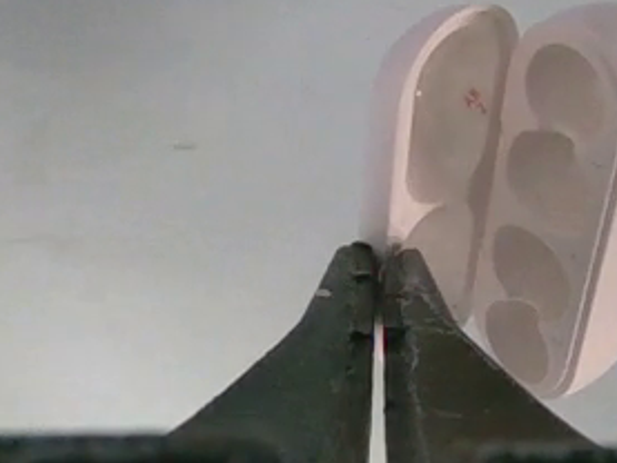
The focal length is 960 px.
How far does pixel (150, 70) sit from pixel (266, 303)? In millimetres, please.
As the crow flies, pixel (266, 303) to pixel (150, 70) is 68 mm.
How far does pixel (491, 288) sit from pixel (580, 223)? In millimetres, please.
As the crow flies, pixel (580, 223) to pixel (491, 288) is 21 mm.
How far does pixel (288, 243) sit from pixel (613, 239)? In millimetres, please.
As the crow flies, pixel (613, 239) to pixel (288, 243) is 116 mm.
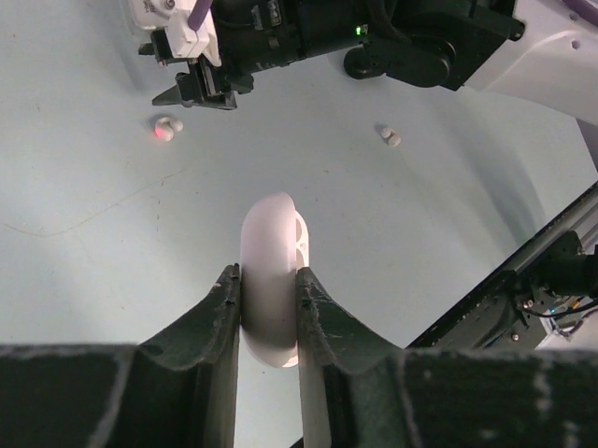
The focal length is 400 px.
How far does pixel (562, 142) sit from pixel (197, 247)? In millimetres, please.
As the crow flies, pixel (197, 247) to pixel (562, 142) is 682 mm.
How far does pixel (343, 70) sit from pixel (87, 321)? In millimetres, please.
As the crow flies, pixel (87, 321) to pixel (343, 70) is 413 mm.
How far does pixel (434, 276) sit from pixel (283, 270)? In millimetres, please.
As the crow flies, pixel (283, 270) to pixel (434, 276) is 467 mm.
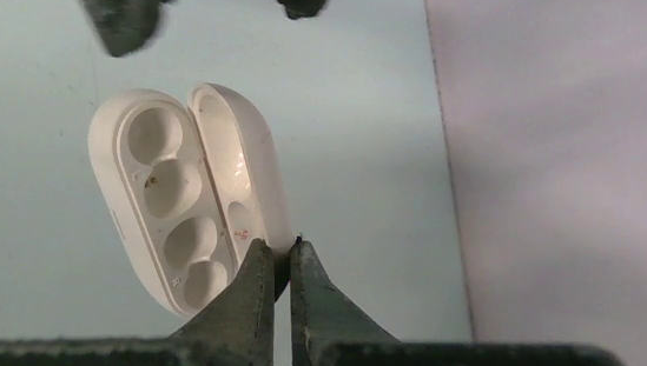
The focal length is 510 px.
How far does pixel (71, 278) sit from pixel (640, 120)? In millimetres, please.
As the crow flies, pixel (640, 120) to pixel (71, 278) is 484 mm.
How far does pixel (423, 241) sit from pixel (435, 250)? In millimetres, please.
As the crow flies, pixel (435, 250) to pixel (423, 241) is 20 mm.
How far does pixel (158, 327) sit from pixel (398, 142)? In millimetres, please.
As the crow flies, pixel (398, 142) to pixel (158, 327) is 325 mm.
